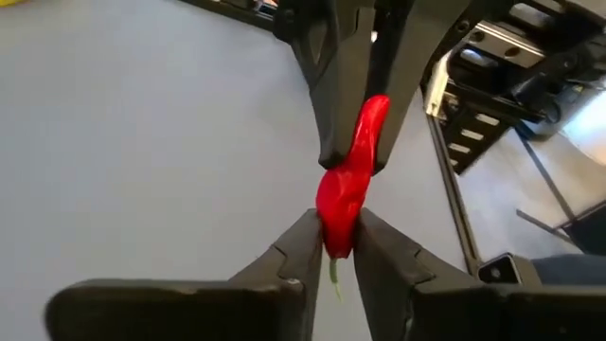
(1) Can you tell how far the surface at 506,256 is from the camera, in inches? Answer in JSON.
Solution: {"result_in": 11.0}
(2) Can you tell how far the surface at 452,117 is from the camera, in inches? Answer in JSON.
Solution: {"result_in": 24.6}
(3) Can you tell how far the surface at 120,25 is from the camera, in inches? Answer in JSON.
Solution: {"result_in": 17.2}
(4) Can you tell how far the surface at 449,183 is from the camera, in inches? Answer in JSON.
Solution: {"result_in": 16.2}
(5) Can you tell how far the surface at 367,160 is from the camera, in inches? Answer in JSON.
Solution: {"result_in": 3.7}
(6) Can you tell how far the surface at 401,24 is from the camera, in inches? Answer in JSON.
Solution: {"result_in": 4.3}
